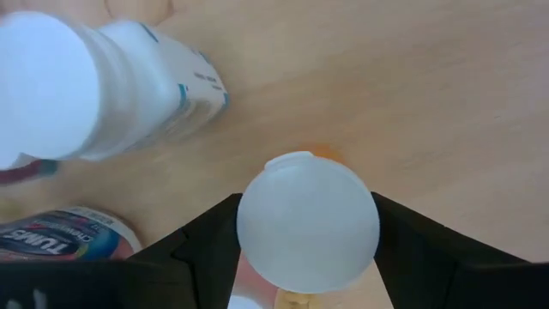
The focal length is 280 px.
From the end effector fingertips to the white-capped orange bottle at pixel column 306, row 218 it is 2.8 cm.
